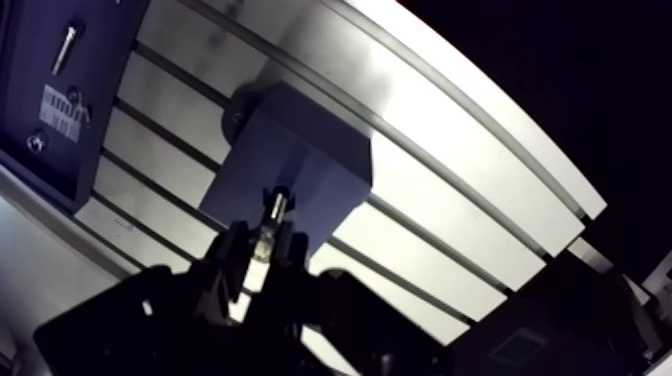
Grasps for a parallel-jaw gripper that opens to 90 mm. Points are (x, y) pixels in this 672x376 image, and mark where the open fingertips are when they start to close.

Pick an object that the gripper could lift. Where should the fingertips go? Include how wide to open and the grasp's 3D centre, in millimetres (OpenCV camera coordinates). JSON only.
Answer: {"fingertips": [[50, 83], [91, 10]], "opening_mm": 77, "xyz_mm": [-206, -118, 231]}

